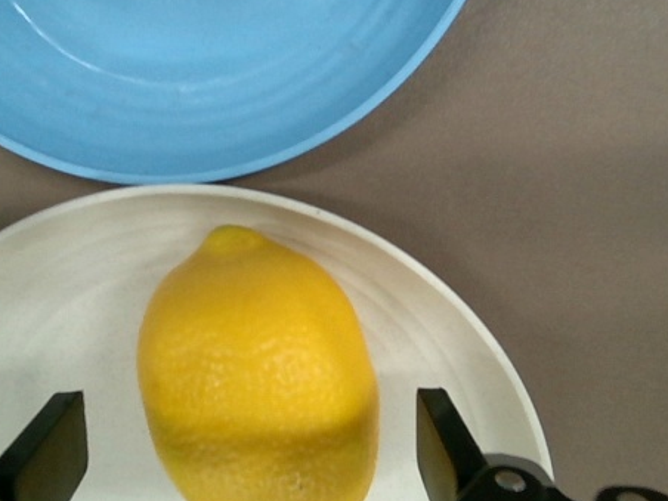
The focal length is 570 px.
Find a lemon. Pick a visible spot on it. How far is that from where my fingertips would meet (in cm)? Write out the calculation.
Where the fingertips would meet: at (251, 401), depth ≈ 16.4 cm
Lemon: at (257, 379), depth ≈ 13.8 cm
Forward = object depth - fingertip depth = 13.8 - 16.4 = -2.6 cm
Right of the fingertips ≈ 0.3 cm
Down from the fingertips ≈ -1.5 cm
Total distance = sqrt(forward^2 + right^2 + down^2) = sqrt((-2.6)^2 + 0.3^2 + (-1.5)^2) = 3.0 cm
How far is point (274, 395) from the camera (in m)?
0.138
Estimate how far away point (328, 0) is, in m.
0.176
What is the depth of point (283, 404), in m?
0.138
